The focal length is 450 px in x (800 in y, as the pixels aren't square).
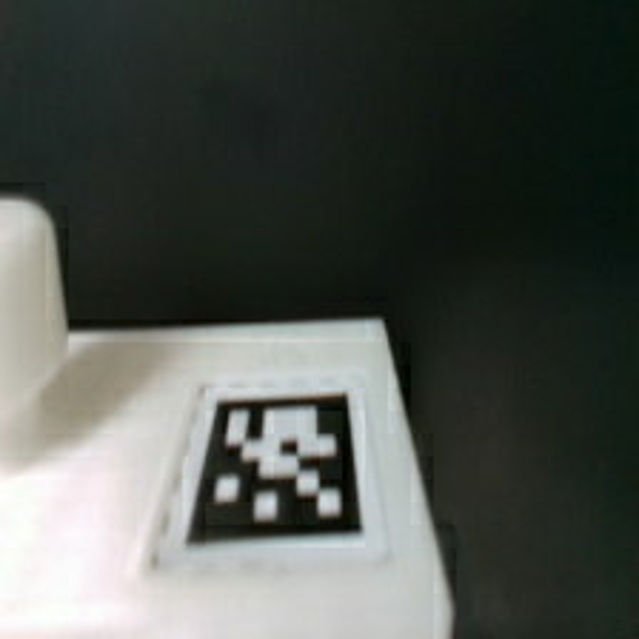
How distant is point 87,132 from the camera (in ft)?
0.288

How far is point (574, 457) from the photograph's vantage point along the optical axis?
0.099 m

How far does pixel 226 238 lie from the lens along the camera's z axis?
0.091 metres

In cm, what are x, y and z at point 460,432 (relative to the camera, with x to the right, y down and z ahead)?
(3.0, 1.4, 9.8)

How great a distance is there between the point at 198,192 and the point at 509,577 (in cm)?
8.4

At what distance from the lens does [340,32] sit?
0.274 ft

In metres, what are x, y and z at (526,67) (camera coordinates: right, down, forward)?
(0.038, -0.026, 0.084)

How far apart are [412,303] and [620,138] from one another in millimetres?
43

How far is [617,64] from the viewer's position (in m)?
0.084

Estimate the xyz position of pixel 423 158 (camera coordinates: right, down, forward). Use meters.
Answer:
(0.019, -0.017, 0.088)

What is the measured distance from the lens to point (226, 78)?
0.280 ft

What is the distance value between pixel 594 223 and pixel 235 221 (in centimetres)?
7.1

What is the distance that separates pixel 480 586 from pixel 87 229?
97 mm

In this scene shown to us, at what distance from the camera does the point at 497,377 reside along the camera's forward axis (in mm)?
96

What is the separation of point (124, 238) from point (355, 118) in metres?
0.048

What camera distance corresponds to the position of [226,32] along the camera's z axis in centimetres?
8.4

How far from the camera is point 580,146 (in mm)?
87

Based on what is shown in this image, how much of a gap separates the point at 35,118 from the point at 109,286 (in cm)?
2.2
